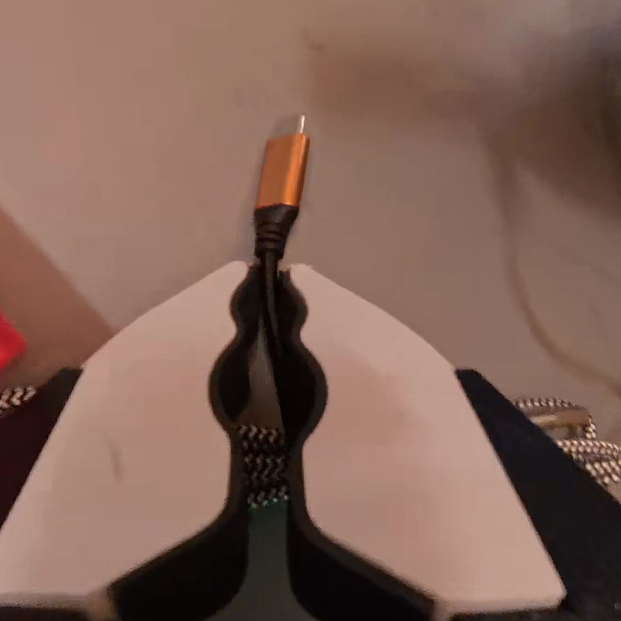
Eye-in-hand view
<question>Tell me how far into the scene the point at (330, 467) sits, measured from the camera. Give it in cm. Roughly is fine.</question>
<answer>8 centimetres</answer>
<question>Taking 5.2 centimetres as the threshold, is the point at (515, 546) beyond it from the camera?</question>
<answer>Yes</answer>
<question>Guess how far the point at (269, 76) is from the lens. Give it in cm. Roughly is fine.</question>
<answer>16 centimetres</answer>
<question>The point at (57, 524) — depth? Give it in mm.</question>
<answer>68 millimetres</answer>
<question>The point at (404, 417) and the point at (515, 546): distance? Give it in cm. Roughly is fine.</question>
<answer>2 centimetres</answer>
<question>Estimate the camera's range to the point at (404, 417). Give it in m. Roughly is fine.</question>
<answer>0.09 metres</answer>
